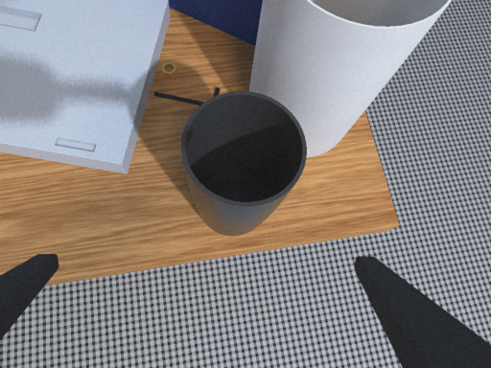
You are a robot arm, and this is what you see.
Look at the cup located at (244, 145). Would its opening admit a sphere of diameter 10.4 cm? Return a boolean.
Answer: false
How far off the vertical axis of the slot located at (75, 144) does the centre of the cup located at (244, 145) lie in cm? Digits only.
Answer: 13.5
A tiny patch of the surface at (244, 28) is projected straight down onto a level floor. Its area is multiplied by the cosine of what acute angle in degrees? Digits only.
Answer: 90
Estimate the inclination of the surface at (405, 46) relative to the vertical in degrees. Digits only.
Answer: 1
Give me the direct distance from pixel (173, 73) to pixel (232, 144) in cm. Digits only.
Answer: 11.5
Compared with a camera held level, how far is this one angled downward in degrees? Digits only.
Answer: 70
